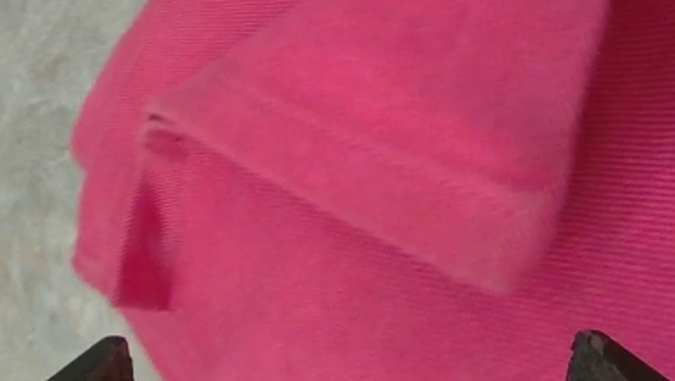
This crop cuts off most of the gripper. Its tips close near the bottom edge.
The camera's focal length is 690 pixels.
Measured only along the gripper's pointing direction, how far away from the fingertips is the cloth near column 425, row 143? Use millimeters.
51 millimeters

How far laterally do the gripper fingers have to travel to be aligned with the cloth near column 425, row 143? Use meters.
0.015 meters right

